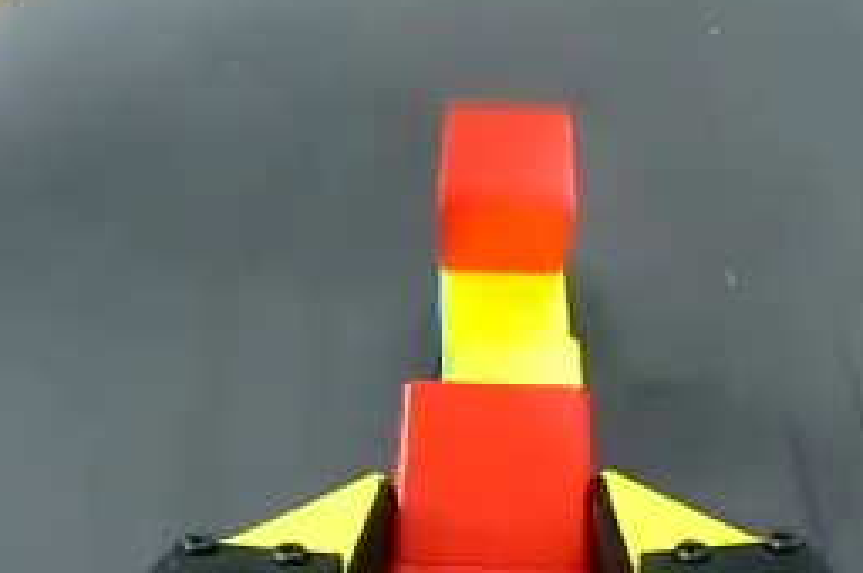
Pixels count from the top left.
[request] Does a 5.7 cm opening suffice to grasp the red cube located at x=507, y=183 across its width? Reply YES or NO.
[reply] YES.
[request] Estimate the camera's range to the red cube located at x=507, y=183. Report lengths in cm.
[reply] 15.8 cm.
